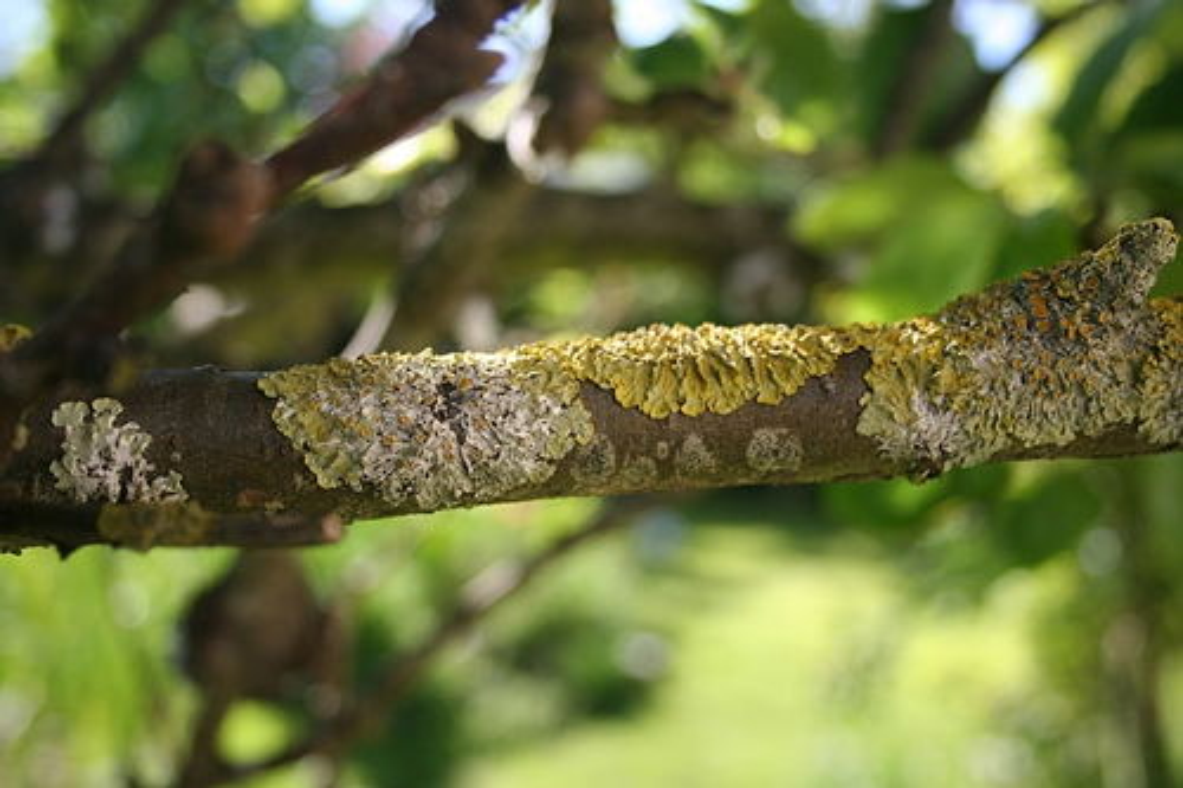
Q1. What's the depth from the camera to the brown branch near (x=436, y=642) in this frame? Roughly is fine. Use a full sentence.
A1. The camera is separated from the brown branch near (x=436, y=642) by 725 millimetres.

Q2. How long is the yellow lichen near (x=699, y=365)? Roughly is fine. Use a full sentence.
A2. The physical length of the yellow lichen near (x=699, y=365) comes to roughly 54 millimetres.

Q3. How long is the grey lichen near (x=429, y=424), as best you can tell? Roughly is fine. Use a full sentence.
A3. The maximum extent of the grey lichen near (x=429, y=424) is roughly 50 millimetres.

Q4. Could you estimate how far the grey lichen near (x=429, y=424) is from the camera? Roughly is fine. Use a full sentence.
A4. The grey lichen near (x=429, y=424) sits 340 millimetres from the camera.

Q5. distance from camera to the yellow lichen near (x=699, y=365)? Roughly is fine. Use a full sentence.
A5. The camera depth at the yellow lichen near (x=699, y=365) is 349 millimetres.

